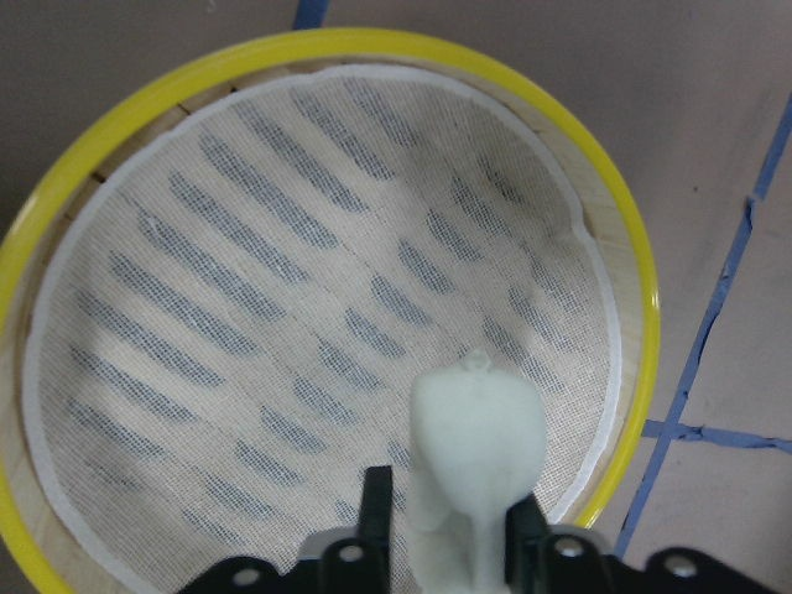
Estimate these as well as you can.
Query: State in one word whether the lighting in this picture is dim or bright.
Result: Dim
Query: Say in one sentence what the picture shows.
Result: A black gripper holds a smooth, pale white object over a round, yellow-rimmed container lined with striped cloth.
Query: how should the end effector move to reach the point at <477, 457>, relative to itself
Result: right: 0.8 cm, up: 1.7 cm and back: 0.7 cm
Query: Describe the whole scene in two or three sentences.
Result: A round container with a yellow rim and a lining of off-white cloth with grey-blue stripes sits on a brownish-grey surface marked with strips of blue tape. At the bottom of the view, black gripper fingers hold a smooth, pale white object in front of the container.
